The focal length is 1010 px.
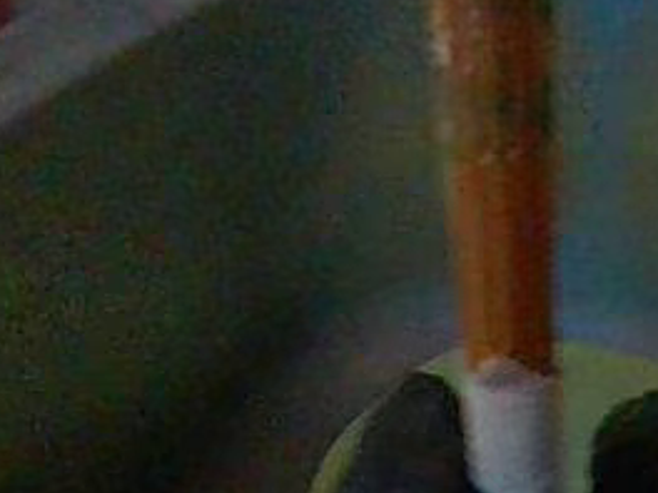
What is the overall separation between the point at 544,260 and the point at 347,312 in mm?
281

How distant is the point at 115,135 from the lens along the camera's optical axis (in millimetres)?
242

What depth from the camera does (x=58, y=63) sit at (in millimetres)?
235

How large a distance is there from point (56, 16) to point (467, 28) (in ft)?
0.68

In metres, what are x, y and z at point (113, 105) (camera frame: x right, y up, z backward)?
(-0.049, 0.032, -0.242)

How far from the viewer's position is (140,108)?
0.822 ft

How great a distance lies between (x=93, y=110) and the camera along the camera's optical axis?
23.6 cm

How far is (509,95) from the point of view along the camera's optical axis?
0.218ft

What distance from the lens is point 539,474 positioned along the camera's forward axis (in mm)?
75

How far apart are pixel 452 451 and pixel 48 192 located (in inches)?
6.12

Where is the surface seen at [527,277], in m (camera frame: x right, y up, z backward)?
(0.014, -0.002, -0.070)

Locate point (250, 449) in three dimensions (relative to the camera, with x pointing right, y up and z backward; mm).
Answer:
(-24, -62, -304)

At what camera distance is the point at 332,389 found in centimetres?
34.0

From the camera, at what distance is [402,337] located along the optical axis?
0.36m

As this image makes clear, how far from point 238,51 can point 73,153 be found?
7.0cm

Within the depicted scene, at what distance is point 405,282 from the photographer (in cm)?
36.1
